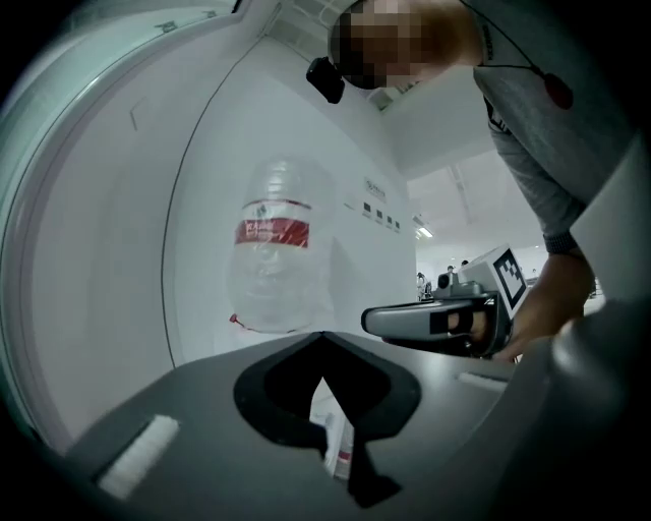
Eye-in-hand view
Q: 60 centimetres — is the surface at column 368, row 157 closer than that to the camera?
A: No
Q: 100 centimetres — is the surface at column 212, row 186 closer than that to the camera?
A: Yes
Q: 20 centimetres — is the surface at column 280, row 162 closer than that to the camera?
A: No
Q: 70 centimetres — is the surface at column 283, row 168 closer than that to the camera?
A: Yes
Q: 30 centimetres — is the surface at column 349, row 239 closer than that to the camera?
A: No
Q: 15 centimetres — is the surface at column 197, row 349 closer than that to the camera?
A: No
